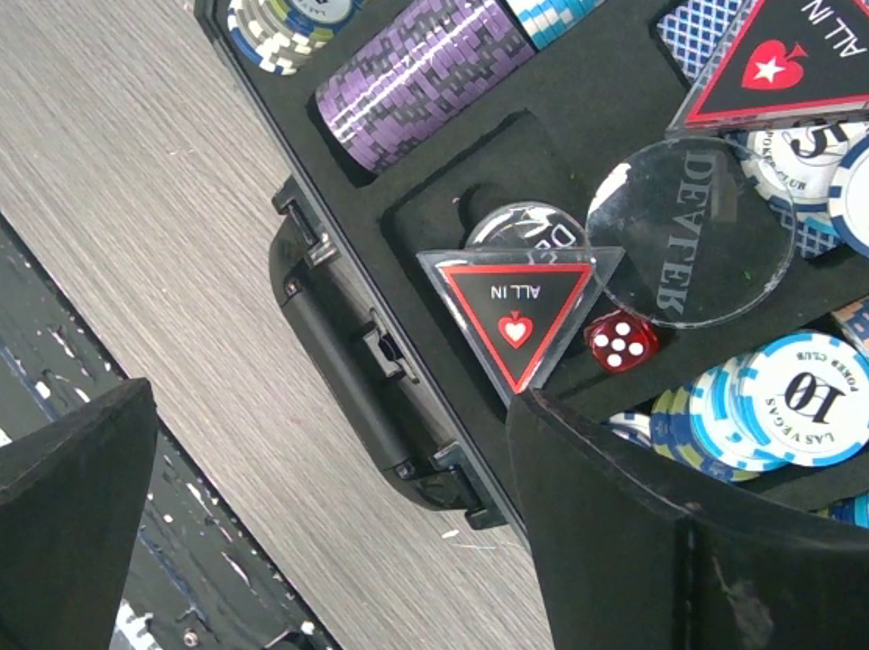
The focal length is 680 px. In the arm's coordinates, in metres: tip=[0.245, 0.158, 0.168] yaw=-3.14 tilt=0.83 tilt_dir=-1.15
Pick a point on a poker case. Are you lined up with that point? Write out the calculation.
Poker case: at (582, 108)
Spot straight below the gripper: (454, 332)
Error right in the picture ≈ 0.042 m
Error up in the picture ≈ 0.076 m
Picture right, in the arm's axes = (cos(yaw), sin(yaw)) = (cos(-3.14), sin(-3.14)) = (-1.000, -0.002)
Picture up, in the arm's axes = (-sin(yaw), cos(yaw)) = (0.002, -1.000)
Move = error right × picture right + error up × picture up = 0.042 × (-1.000, -0.002) + 0.076 × (0.002, -1.000) = (-0.042, -0.076) m
New position = tip + move = (0.245, 0.158) + (-0.042, -0.076) = (0.203, 0.082) m
Distance to move = √((-0.042)² + (-0.076)²) = 0.087 m
Lined up (within 0.02 m)? 0.087 ≥ 0.02, so no
